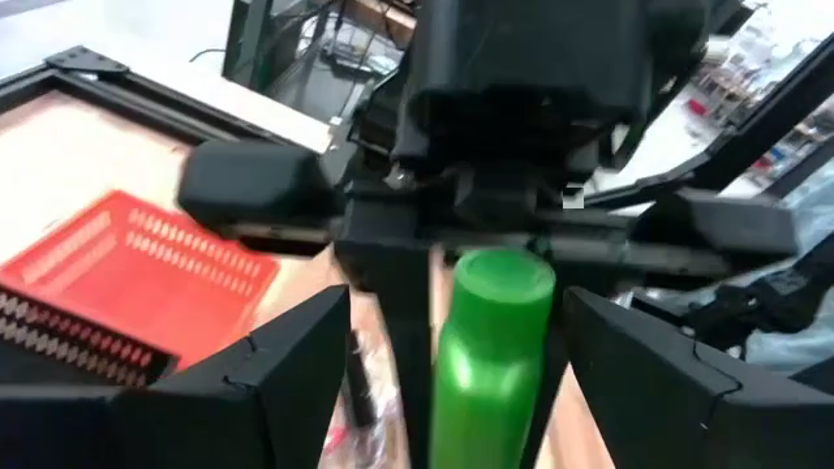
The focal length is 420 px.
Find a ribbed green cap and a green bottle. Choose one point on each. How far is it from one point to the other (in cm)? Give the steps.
Ribbed green cap: pixel (504, 279), depth ≈ 10.1 cm
Green bottle: pixel (488, 375), depth ≈ 9.8 cm
Difference across the image ≈ 2.3 cm
Depth difference = 10.1 - 9.8 = 0.3 cm
Total distance = √(difference across the image² + depth difference²) = √(2.3² + 0.3²) = 2.3 cm
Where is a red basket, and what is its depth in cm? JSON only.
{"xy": [163, 282], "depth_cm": 37.3}
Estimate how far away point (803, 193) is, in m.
1.904
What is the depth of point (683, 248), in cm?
13.0
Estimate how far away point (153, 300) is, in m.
0.358
